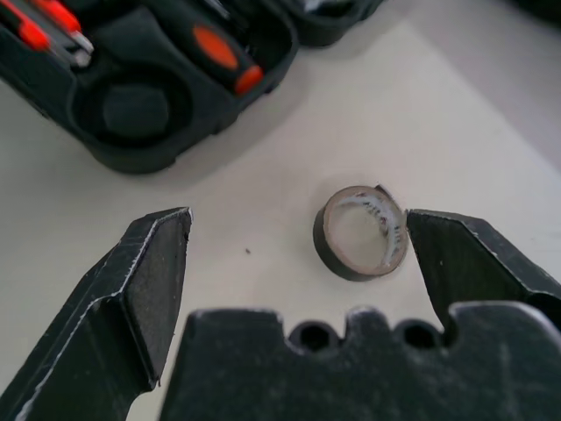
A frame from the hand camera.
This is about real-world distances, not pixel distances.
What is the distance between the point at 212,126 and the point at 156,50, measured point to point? 5.7 cm
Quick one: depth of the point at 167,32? 20.8 cm
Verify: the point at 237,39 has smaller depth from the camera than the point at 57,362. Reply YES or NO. NO
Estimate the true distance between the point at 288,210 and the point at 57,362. 16.1 cm
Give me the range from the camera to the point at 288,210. 20.5 cm
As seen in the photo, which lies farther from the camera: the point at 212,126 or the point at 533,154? the point at 533,154
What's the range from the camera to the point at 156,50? 19.8 cm
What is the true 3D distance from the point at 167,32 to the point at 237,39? 4.3 cm
